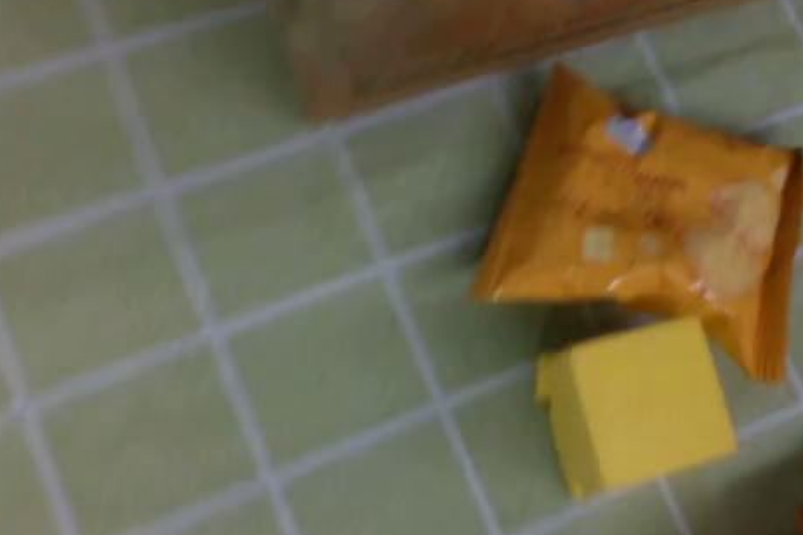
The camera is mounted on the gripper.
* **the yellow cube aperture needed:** 4 centimetres
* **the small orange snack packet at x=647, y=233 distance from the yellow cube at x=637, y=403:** 5 centimetres
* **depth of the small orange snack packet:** 27 centimetres
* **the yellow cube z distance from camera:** 25 centimetres
